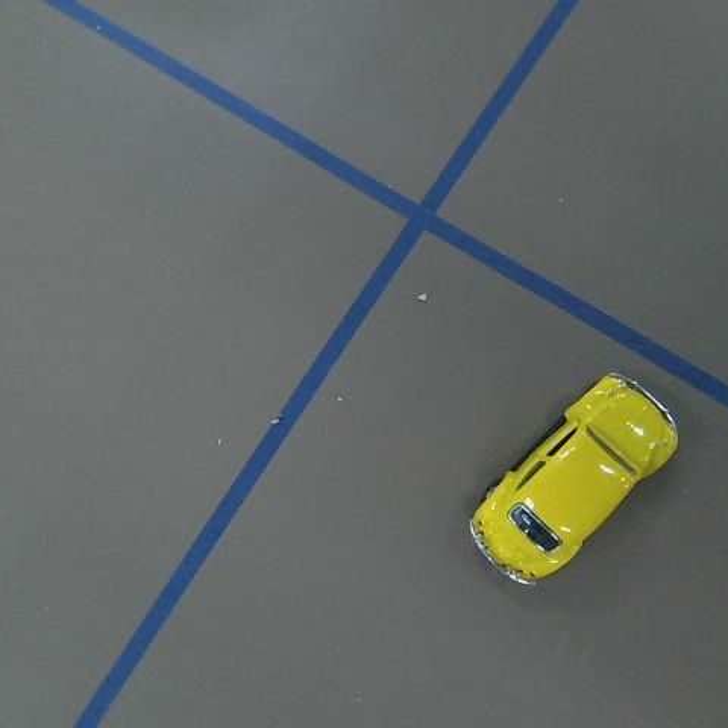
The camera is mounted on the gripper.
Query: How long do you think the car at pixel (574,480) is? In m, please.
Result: 0.108 m.
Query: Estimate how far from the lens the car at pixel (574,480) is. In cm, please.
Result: 31.6 cm.
